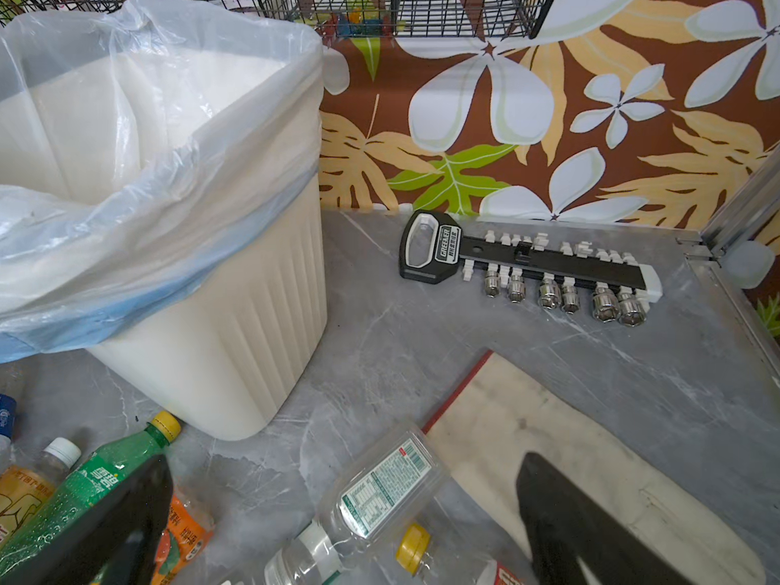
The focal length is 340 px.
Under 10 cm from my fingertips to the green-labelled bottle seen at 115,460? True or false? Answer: False.
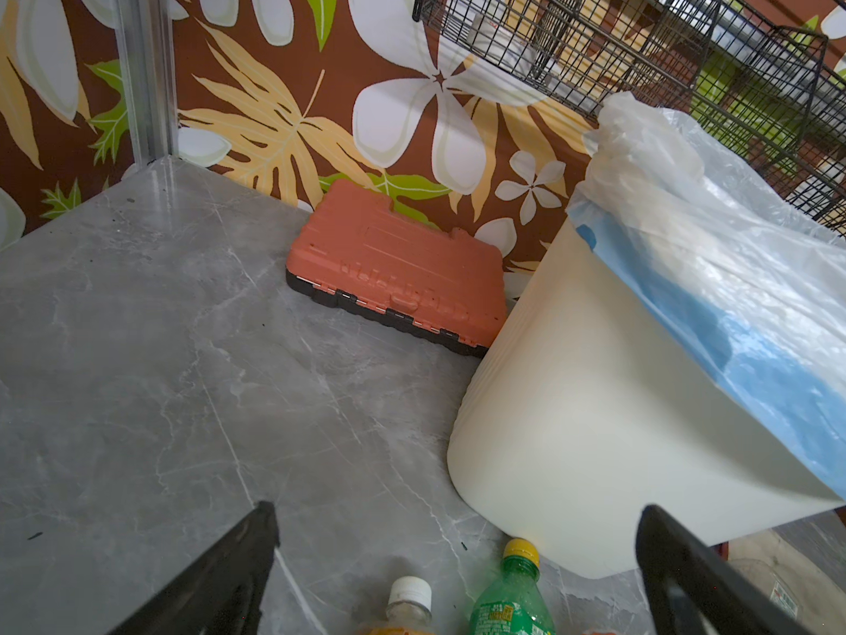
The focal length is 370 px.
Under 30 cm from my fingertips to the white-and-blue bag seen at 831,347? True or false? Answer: True.
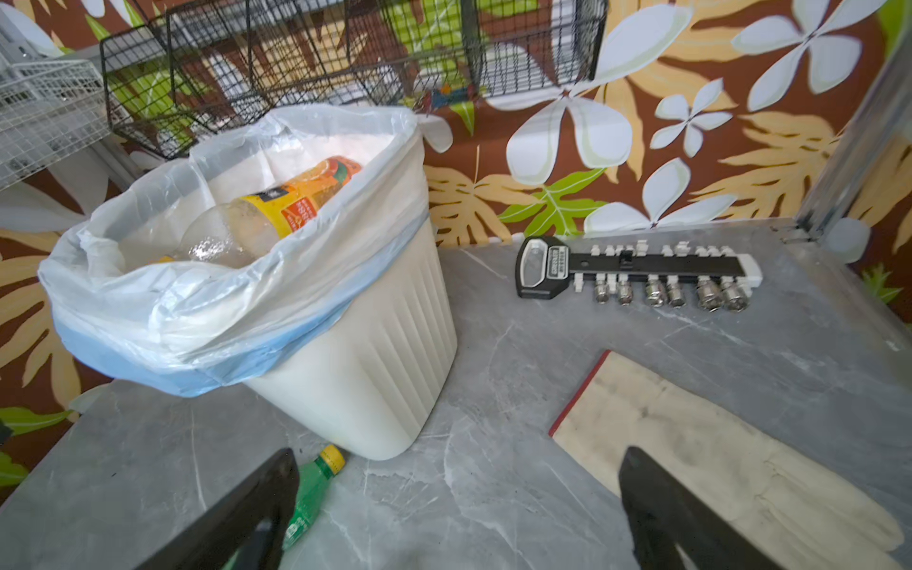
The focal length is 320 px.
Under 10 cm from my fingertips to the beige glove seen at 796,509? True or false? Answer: False.
